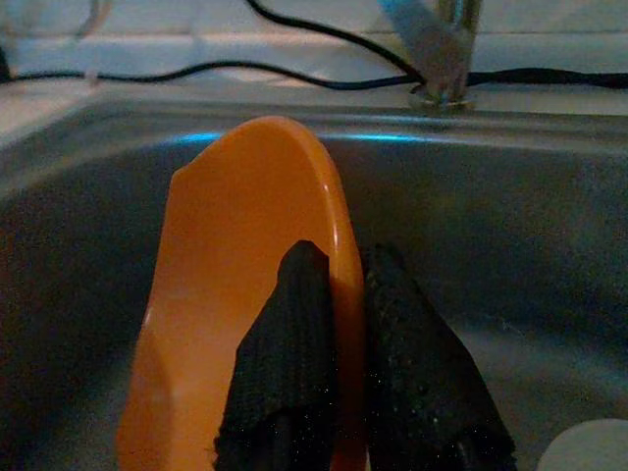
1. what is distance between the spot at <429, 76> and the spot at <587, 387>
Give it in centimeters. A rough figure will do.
25cm
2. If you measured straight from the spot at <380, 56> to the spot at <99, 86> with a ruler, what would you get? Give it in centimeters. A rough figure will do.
25cm
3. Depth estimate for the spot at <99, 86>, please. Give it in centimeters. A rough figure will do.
35cm
